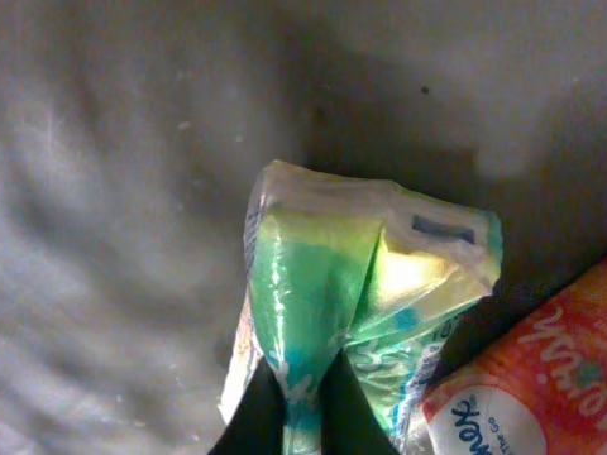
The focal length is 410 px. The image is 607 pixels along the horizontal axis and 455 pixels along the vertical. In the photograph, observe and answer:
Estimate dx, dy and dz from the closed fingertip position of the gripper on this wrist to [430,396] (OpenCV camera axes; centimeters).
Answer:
(3.6, 1.4, 2.0)

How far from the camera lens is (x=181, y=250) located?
0.341 feet

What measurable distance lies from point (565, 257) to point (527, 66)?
0.049m

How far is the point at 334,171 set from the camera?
9.3cm

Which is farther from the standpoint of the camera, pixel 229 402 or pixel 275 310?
pixel 229 402

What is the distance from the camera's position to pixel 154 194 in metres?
0.097

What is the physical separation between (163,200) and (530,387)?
9.7 cm

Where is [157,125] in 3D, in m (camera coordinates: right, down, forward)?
(-0.032, -0.022, 0.090)

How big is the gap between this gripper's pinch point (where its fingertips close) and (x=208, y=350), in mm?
36

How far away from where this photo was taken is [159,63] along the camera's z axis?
0.085 m

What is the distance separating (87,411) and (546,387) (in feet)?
0.432

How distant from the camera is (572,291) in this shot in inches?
3.97

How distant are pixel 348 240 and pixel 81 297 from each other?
0.078m

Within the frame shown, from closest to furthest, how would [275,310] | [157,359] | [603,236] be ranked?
[275,310] < [603,236] < [157,359]

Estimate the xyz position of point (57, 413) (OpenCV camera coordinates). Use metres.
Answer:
(-0.079, 0.060, 0.131)

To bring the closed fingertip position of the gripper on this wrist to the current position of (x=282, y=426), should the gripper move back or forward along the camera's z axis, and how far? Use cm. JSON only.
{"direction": "back", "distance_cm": 2.1}

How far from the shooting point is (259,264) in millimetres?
79

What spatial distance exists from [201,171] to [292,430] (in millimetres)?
59

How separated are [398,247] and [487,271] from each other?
0.020 m

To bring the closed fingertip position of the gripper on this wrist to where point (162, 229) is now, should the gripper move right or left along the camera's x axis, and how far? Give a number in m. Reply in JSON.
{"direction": "left", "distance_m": 0.035}

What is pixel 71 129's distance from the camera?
9.1 cm

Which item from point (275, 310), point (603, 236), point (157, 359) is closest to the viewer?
point (275, 310)

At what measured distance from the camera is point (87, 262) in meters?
0.106

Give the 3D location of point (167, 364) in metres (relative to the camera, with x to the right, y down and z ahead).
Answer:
(-0.040, 0.040, 0.121)

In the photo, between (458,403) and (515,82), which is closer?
(515,82)

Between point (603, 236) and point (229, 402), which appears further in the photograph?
point (229, 402)

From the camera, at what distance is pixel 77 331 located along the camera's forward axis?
116 millimetres
